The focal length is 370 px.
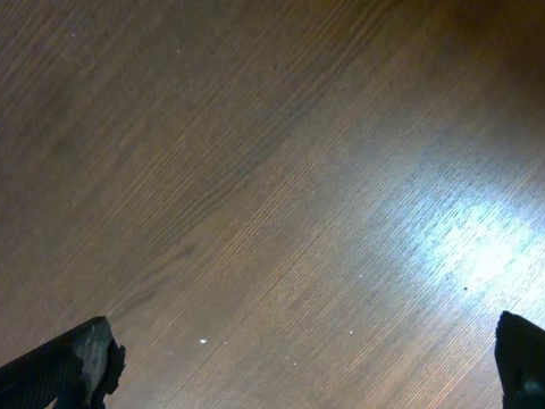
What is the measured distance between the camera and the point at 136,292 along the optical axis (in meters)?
0.316

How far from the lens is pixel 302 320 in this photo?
0.331 meters

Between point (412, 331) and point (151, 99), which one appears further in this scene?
point (412, 331)

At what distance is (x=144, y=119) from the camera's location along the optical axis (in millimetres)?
295

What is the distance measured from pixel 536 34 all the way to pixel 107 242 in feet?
1.331

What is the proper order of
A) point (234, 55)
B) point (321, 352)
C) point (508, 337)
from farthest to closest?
point (321, 352)
point (234, 55)
point (508, 337)

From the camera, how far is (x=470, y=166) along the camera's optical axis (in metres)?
0.320

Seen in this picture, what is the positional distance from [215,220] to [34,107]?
0.531 feet

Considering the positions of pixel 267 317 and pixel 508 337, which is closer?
pixel 508 337

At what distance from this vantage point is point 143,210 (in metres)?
0.306

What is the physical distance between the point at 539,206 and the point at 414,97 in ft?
0.528

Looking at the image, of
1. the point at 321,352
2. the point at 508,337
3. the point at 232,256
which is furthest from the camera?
the point at 321,352

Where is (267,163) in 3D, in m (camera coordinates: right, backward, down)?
(-0.004, -0.307, -0.034)

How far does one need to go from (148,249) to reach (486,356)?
33.6 centimetres

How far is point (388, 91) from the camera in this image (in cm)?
30.4

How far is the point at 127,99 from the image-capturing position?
292 mm

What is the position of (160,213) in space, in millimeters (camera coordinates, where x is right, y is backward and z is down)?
(-91, -307, 7)

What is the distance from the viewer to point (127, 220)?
0.306 m

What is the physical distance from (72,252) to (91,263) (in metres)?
0.017

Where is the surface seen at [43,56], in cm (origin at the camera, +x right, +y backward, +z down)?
(-17.2, -28.3, -11.2)

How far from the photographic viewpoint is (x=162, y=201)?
1.004ft

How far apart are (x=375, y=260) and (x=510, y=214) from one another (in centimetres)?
13.5

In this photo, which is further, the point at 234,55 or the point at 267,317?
the point at 267,317
